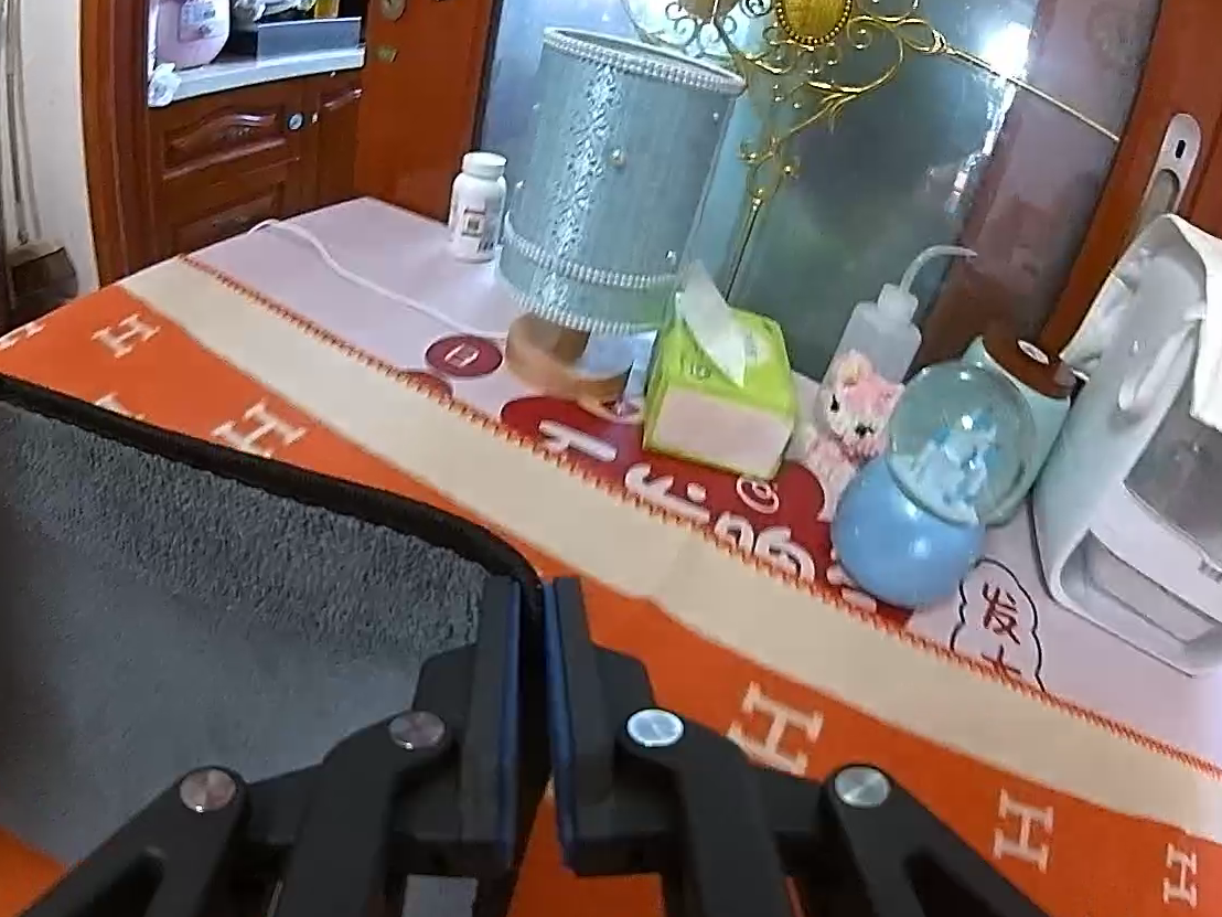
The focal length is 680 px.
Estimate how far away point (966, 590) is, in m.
0.394
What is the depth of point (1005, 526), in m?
0.459
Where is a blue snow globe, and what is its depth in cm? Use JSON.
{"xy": [914, 513], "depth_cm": 35.1}
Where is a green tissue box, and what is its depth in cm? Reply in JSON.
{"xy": [706, 418], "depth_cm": 43.9}
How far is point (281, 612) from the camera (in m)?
0.151
